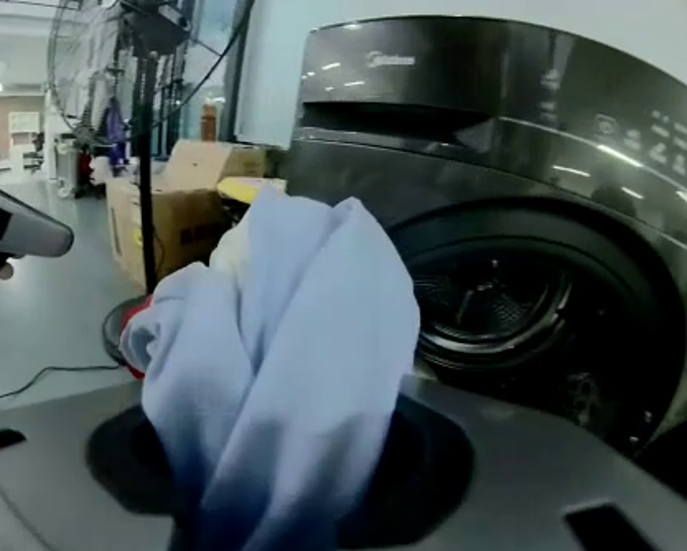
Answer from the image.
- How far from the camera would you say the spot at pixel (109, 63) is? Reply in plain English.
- Looks like 135 cm.
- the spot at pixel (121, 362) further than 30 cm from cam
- Yes.
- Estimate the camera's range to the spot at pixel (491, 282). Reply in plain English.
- Roughly 66 cm from the viewpoint.
